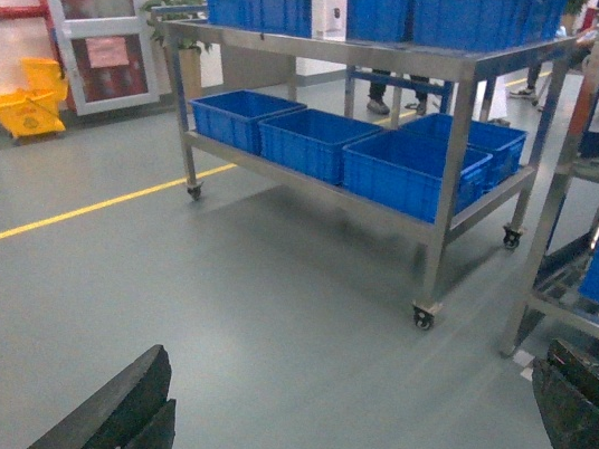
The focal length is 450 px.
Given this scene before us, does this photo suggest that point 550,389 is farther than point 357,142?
No

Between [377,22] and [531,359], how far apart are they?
1.25m

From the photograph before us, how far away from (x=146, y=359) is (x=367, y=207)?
4.931 feet

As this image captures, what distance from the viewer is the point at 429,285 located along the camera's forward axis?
1479 mm

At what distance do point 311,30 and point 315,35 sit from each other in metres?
0.05

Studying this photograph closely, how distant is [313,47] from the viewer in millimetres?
1535

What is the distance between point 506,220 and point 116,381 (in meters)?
2.43

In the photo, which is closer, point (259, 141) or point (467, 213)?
point (467, 213)

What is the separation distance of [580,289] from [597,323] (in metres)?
0.13

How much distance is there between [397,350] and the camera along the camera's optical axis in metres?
1.48

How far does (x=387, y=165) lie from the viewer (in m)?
1.50

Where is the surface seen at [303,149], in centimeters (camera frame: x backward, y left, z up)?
(-176.7, -1.6, 29.0)

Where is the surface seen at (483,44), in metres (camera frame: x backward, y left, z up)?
(-1.393, -0.566, 0.556)

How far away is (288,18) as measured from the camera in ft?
5.70

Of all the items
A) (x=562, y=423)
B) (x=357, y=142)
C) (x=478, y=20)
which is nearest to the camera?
(x=562, y=423)

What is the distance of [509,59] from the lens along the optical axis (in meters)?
1.27

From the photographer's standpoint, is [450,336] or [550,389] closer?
[550,389]

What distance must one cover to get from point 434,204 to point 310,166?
54.9 cm

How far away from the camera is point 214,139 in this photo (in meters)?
2.20

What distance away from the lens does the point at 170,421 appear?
0.351 ft

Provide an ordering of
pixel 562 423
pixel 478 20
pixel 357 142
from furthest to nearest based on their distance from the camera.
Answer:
pixel 357 142 > pixel 478 20 > pixel 562 423

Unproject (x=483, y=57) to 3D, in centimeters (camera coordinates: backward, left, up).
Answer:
(-119.9, -48.7, 44.4)

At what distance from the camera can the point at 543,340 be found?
59.35 inches
